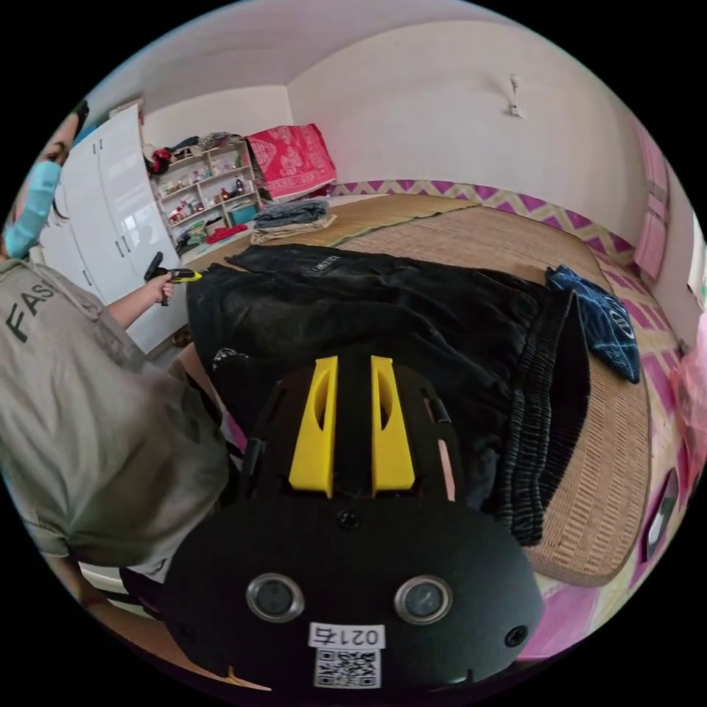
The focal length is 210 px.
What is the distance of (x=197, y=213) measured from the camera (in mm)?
2426

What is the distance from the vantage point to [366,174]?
2621mm

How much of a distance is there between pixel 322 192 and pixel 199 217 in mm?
2317

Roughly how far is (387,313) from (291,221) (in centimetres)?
123.2

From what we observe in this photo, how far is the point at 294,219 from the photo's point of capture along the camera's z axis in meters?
1.169

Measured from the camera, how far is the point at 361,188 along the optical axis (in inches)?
113.01

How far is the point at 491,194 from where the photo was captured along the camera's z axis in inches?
65.10

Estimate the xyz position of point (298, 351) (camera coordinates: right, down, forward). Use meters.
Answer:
(-0.115, -0.013, 0.414)

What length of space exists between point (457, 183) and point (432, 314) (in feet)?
8.860

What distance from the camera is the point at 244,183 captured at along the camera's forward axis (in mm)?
2655

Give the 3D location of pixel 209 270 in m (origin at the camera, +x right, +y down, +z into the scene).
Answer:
(-0.828, -0.495, 0.958)

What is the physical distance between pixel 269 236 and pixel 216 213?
297.6 centimetres

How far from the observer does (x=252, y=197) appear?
2939 mm

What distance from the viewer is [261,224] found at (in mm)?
1194

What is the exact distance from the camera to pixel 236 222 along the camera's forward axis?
299.3 cm

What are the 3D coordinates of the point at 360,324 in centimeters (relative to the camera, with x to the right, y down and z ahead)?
(1.0, -6.6, 40.5)
